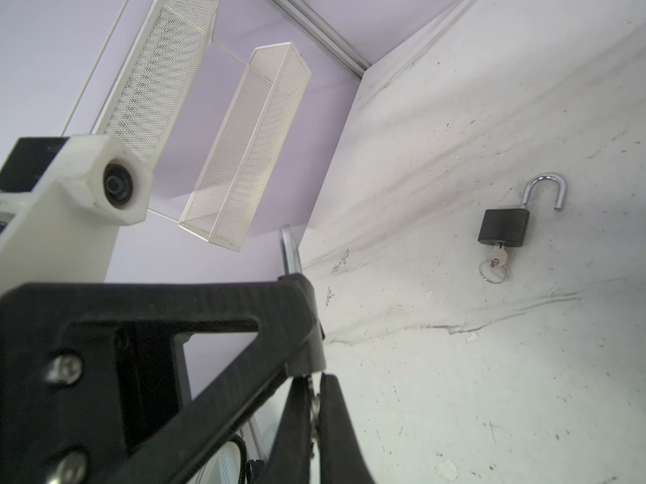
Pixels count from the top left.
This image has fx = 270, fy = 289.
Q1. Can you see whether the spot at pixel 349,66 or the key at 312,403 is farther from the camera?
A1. spot at pixel 349,66

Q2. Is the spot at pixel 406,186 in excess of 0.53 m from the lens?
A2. No.

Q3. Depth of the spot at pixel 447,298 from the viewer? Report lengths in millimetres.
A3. 261

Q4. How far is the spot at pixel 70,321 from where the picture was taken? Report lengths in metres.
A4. 0.069

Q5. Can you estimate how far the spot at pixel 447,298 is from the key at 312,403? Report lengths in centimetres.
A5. 21.6

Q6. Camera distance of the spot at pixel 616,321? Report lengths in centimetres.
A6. 16.9

